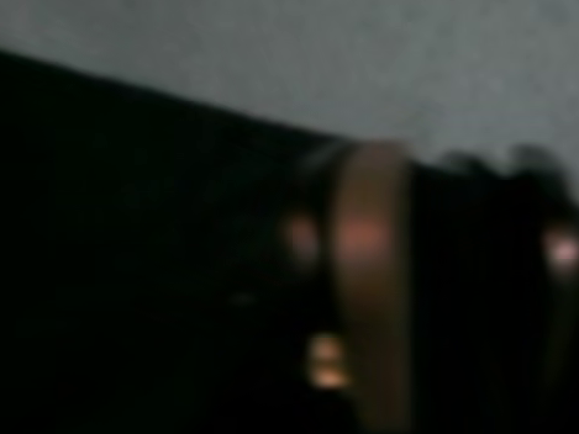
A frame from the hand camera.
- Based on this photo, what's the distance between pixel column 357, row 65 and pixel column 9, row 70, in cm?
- Just about 6.9 centimetres.
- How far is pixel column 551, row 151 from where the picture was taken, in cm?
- It's about 11.5 centimetres away.
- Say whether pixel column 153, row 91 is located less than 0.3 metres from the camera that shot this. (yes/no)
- yes
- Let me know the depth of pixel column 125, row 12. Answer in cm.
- 15.0 centimetres, roughly.
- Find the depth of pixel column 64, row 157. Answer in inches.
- Roughly 5.6 inches from the viewpoint.
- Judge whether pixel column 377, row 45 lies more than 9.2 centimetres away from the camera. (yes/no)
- yes
